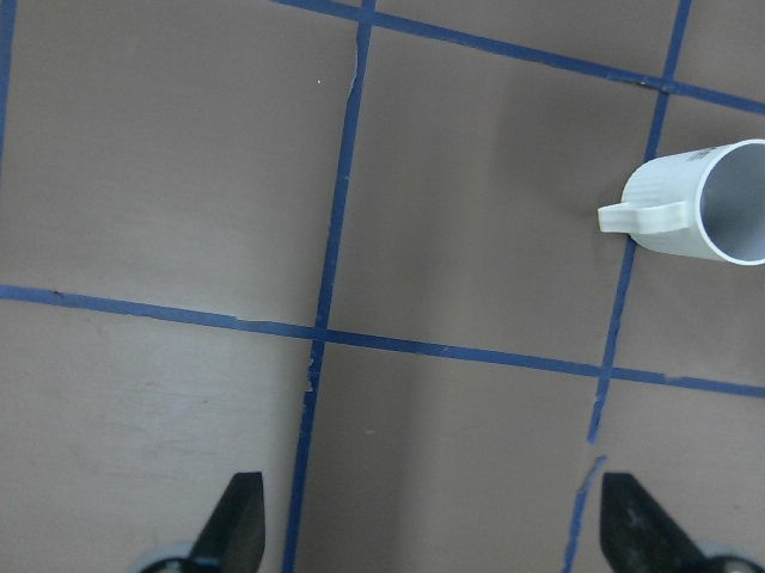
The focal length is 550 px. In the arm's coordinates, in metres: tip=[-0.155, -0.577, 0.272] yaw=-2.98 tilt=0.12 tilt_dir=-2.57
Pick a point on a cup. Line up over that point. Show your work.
Cup: pixel (695, 203)
Going straight down, the gripper lands at: (366, 338)
Error right in the image ≈ 0.206 m
Error up in the image ≈ 0.095 m
Image right, in the arm's axes = (cos(yaw), sin(yaw)) = (cos(-2.98), sin(-2.98)) = (-0.987, -0.161)
Image up, in the arm's axes = (-sin(yaw), cos(yaw)) = (0.161, -0.987)
Move = error right × image right + error up × image up = 0.206 × (-0.987, -0.161) + 0.095 × (0.161, -0.987) = (-0.188, -0.127) m
Goal = tip + move = (-0.155, -0.577) + (-0.188, -0.127) = (-0.343, -0.704) m
Length of the move = √((-0.188)² + (-0.127)²) = 0.227 m
Lined up before the move (within 0.02 m)? 0.227 ≥ 0.02, so no
